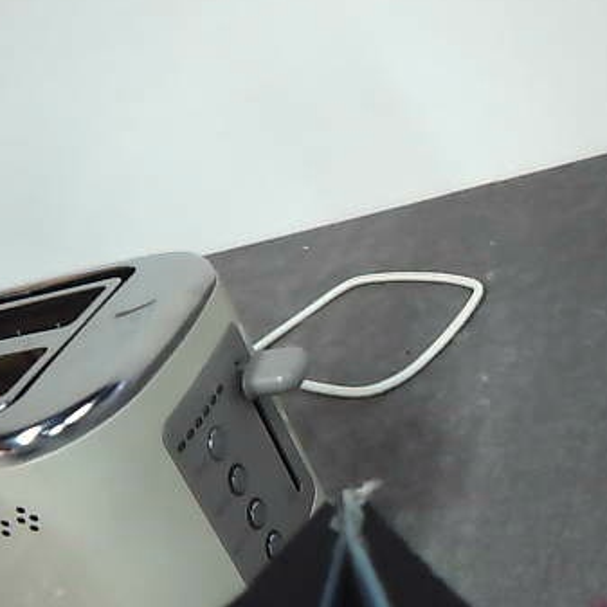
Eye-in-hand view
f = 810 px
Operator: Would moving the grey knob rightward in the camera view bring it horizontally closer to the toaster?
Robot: no
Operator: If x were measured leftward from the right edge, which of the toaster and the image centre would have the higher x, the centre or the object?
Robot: the object
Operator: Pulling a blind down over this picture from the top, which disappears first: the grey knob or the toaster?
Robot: the grey knob
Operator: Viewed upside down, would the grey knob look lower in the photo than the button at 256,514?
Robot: yes
